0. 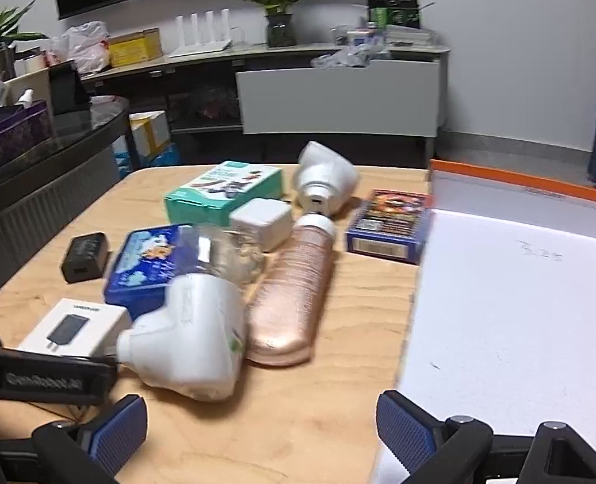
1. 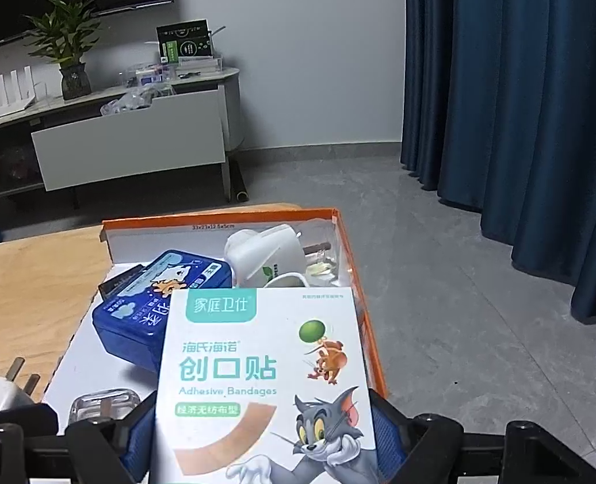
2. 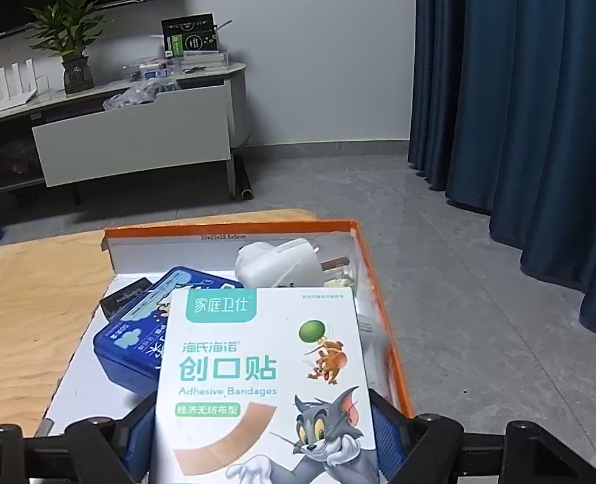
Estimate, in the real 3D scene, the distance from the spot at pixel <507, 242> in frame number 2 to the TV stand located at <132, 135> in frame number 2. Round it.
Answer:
Approx. 118 cm.
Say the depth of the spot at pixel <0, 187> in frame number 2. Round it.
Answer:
Approx. 127 cm.
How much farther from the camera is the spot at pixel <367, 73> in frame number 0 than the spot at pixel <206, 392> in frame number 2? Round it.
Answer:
108 cm.
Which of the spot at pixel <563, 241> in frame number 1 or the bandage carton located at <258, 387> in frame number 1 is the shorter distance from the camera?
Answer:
The bandage carton located at <258, 387> in frame number 1.
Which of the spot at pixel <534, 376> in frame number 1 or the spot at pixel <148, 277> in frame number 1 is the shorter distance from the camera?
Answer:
The spot at pixel <148, 277> in frame number 1.
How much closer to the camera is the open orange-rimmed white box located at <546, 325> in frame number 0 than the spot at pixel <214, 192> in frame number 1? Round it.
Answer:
133 cm.
